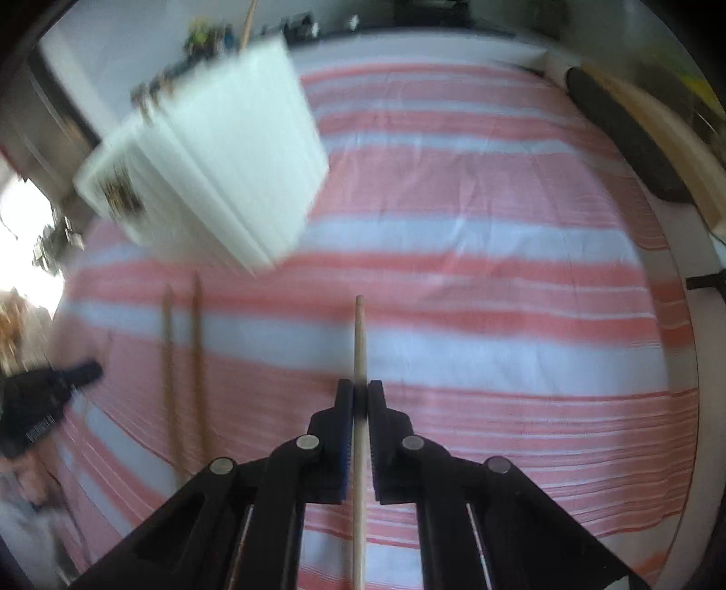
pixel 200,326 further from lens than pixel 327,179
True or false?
false
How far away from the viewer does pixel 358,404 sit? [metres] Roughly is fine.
about 0.12 m
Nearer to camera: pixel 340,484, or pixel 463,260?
pixel 340,484
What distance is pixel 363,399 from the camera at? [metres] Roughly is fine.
about 0.12 m
